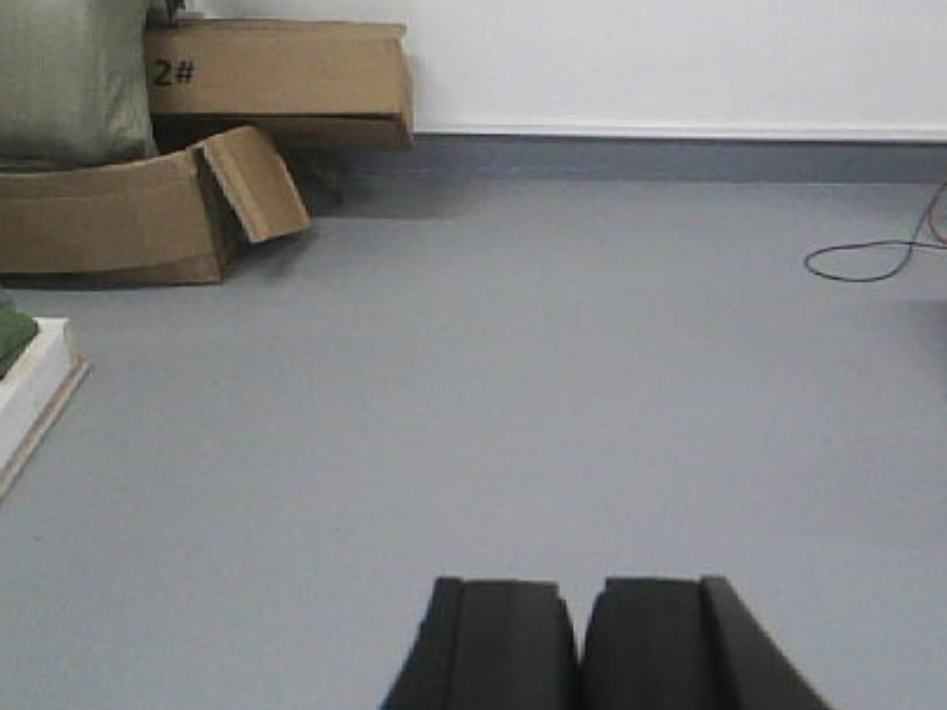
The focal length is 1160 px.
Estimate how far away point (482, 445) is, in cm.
177.4
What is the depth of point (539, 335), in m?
2.088
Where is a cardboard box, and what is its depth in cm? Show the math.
Pixel: (311, 81)
Endpoints: (278, 22), (278, 142)
Size in the image = 142 − 22 = 120 px
Real size ≈ 24.5 cm
Depth = focal length × real size ÷ size in the image = 1160 × 24.5 ÷ 120 = 236.8 cm
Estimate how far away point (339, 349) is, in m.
2.023
